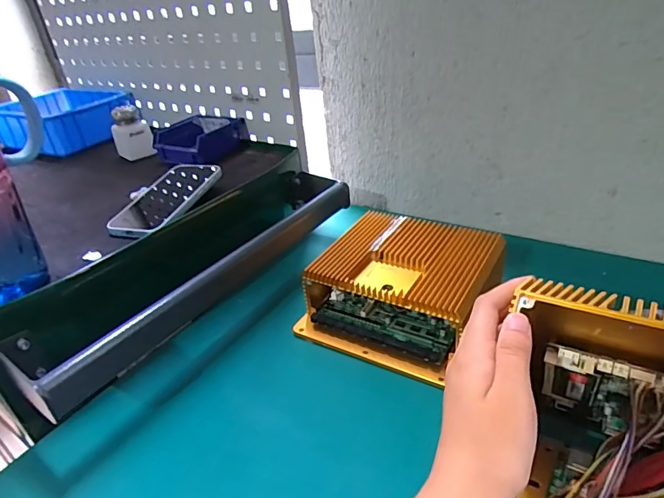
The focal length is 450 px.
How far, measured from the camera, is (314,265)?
498mm

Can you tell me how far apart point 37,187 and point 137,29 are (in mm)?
300

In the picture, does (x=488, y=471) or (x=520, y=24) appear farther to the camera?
(x=520, y=24)

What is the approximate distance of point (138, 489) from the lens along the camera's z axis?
37.6 cm

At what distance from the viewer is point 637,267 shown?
0.554 metres

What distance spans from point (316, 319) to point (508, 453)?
29.6 centimetres

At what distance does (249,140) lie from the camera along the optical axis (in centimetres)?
72.9

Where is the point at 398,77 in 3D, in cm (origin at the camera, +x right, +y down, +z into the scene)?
(9.2, -23.8, 62.9)

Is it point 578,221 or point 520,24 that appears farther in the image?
point 578,221

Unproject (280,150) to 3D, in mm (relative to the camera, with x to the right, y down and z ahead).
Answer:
(-81, -155, 713)

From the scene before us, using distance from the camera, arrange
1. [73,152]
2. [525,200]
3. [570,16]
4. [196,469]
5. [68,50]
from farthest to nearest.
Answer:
[68,50] > [73,152] > [525,200] > [570,16] > [196,469]

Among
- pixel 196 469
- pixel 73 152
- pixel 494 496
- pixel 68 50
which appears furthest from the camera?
pixel 68 50

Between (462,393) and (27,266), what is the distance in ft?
1.309

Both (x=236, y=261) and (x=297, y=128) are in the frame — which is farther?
(x=297, y=128)

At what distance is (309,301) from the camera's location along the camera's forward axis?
523 millimetres

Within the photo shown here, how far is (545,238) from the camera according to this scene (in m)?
0.628

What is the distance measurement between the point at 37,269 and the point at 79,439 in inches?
6.50

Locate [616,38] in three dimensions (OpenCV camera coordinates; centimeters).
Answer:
(29.7, -21.9, 47.4)

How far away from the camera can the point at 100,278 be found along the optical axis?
47.6cm

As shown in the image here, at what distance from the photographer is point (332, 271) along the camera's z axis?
1.625 ft

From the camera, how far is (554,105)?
21.37 inches

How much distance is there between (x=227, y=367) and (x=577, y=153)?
48.2 cm
